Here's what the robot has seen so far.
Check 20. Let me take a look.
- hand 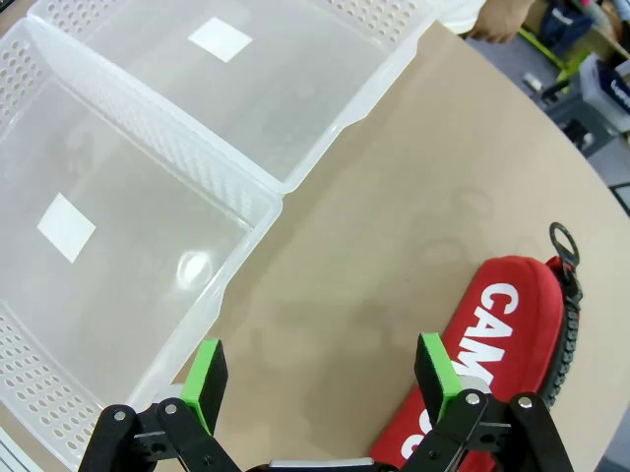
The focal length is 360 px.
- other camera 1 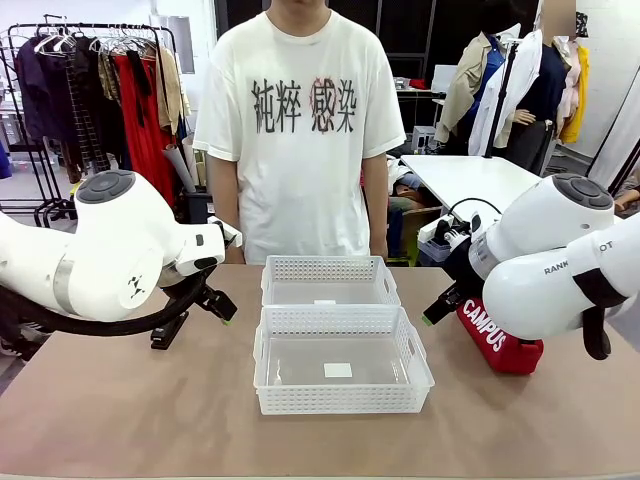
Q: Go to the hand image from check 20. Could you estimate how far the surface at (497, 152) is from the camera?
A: The depth at the surface at (497, 152) is 12.0 inches.
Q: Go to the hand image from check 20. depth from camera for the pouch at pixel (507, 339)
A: The distance between the lens and the pouch at pixel (507, 339) is 8.8 inches.
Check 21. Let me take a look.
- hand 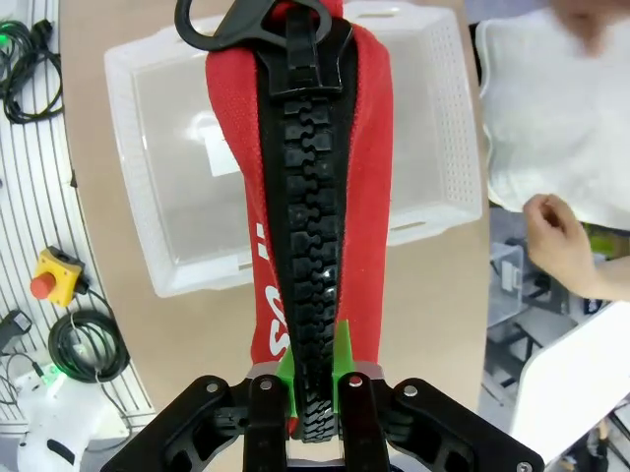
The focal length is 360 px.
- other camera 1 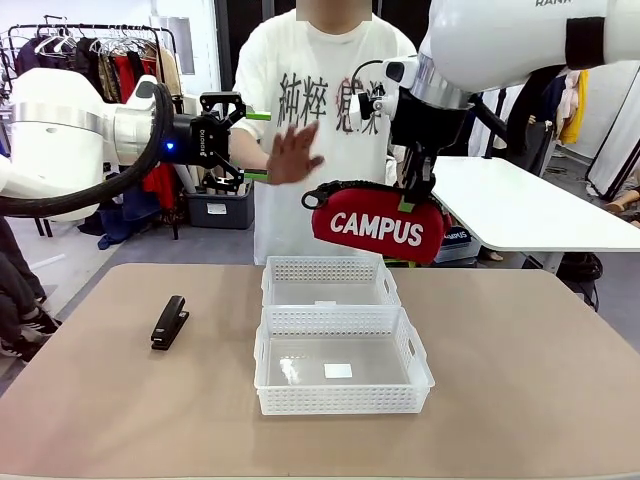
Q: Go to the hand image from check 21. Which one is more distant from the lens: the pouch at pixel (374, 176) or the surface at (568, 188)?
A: Between the pouch at pixel (374, 176) and the surface at (568, 188), the greater distance from the camera belongs to the surface at (568, 188).
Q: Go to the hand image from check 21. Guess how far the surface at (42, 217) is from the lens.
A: The z-distance from the camera to the surface at (42, 217) is 19.4 inches.
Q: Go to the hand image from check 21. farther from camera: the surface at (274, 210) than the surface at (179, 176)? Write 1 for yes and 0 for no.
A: 0
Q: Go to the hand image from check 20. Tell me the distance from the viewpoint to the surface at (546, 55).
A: The range from the camera to the surface at (546, 55) is 60.7 inches.
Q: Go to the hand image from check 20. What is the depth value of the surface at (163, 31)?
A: Looking through the camera, the surface at (163, 31) is about 10.6 inches away.
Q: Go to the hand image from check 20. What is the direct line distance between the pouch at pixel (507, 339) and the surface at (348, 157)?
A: As the crow flies, the pouch at pixel (507, 339) to the surface at (348, 157) is 7.3 inches.
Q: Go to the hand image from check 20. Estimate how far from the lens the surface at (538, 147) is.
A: From the lens, the surface at (538, 147) is about 12.5 inches away.
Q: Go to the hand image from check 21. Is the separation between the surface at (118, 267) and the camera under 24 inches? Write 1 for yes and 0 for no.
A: 1
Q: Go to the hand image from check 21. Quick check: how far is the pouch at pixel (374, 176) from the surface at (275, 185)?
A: The vector from the pouch at pixel (374, 176) to the surface at (275, 185) has a length of 2.1 inches.
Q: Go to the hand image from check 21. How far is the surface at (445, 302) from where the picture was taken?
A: The depth at the surface at (445, 302) is 22.1 inches.
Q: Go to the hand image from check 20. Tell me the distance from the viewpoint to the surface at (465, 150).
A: From where the picture was taken, the surface at (465, 150) is about 11.8 inches away.
